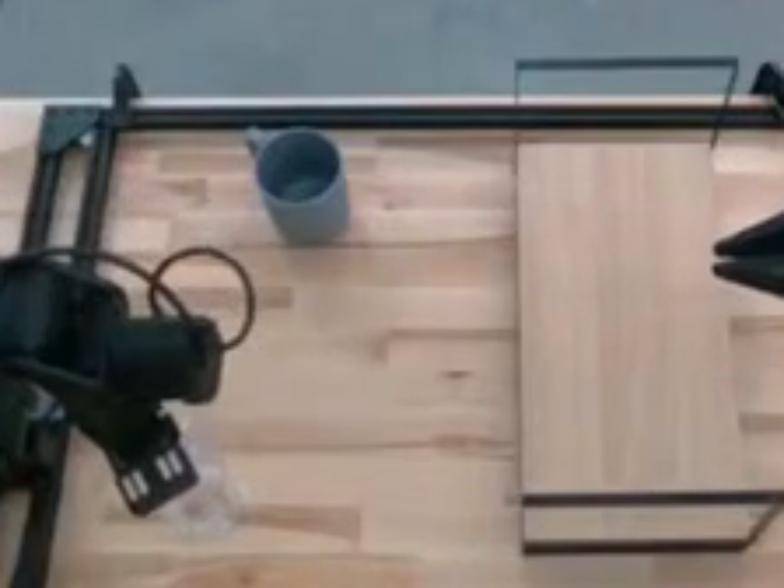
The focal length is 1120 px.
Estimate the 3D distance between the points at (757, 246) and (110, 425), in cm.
49.7
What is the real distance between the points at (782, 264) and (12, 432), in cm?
64.5
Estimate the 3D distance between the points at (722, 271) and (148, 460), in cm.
45.6
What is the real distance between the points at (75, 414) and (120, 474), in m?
0.059
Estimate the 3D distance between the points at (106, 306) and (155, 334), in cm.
3.9
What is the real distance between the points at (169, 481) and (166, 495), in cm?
1.1
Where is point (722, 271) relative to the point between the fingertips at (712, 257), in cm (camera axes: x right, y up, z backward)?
0.4, -0.9, 1.0
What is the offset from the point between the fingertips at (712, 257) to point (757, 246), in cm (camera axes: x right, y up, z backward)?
2.7, 0.6, 0.4
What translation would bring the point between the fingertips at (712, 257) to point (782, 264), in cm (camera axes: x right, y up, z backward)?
3.3, -0.5, 3.6
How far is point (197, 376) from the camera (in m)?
0.770
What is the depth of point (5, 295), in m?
0.708
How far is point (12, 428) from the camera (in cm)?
92.6
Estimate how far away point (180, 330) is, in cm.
75.4
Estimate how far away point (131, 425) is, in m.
0.859
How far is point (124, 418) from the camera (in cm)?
84.6
